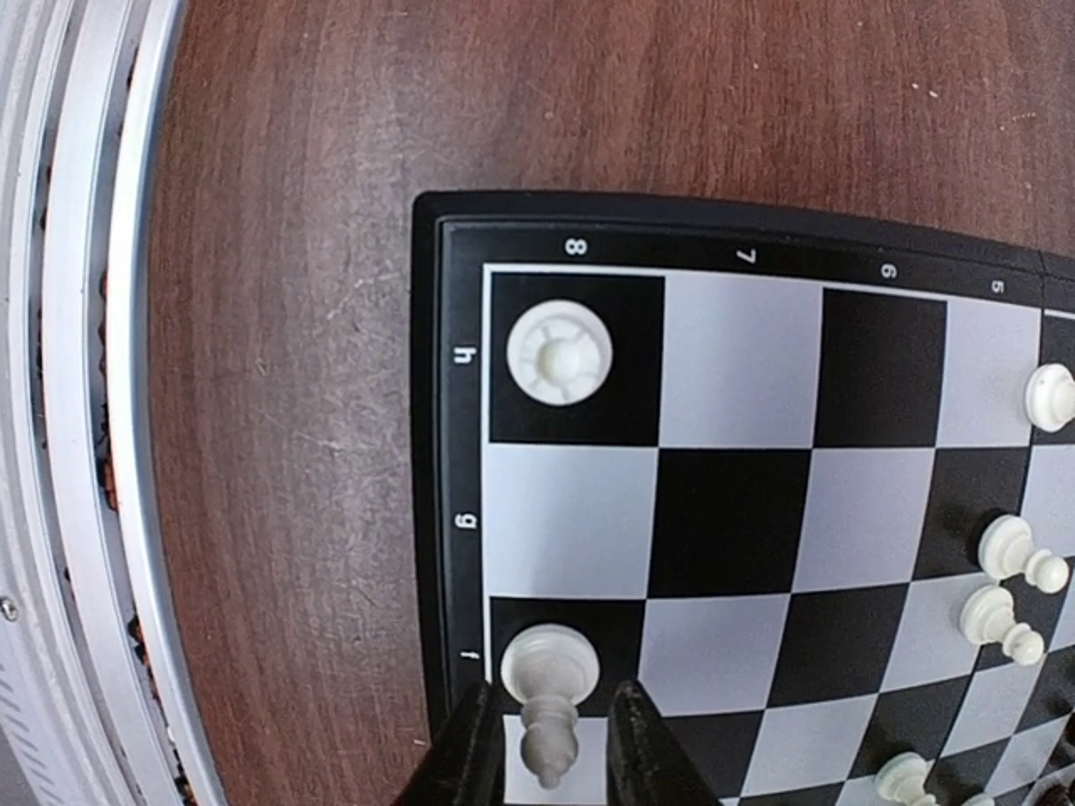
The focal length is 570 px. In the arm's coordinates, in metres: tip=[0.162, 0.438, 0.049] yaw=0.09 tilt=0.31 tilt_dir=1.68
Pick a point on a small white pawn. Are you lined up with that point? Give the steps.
Small white pawn: pixel (986, 620)
Spot straight below the gripper: (555, 703)
Offset right in the image ≈ 0.104 m
Offset up in the image ≈ -0.001 m
Image right, in the arm's axes = (cos(yaw), sin(yaw)) = (cos(0.09), sin(0.09)) = (0.996, 0.090)
Image up, in the arm's axes = (-sin(yaw), cos(yaw)) = (-0.090, 0.996)
Move = offset right * image right + offset up * image up = 0.104 * (0.996, 0.090) + (-0.001) * (-0.090, 0.996) = (0.104, 0.008) m
Goal = tip + move = (0.162, 0.438) + (0.104, 0.008) = (0.266, 0.446) m
Length of the move = sqrt(0.104^2 + 0.008^2) = 0.104 m
Lined up (within 0.02 m)? 0.104 >= 0.02, so no
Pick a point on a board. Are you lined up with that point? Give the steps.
Board: pixel (756, 519)
Spot straight below the gripper: (555, 703)
Offset right in the image ≈ 0.041 m
Offset up in the image ≈ 0.028 m
Image right, in the arm's axes = (cos(yaw), sin(yaw)) = (cos(0.09), sin(0.09)) = (0.996, 0.090)
Image up, in the arm's axes = (-sin(yaw), cos(yaw)) = (-0.090, 0.996)
Move = offset right * image right + offset up * image up = 0.041 * (0.996, 0.090) + 0.028 * (-0.090, 0.996) = (0.038, 0.032) m
Goal = tip + move = (0.162, 0.438) + (0.038, 0.032) = (0.200, 0.470) m
Length of the move = sqrt(0.038^2 + 0.032^2) = 0.050 m
Lined up (within 0.02 m)? 0.050 >= 0.02, so no
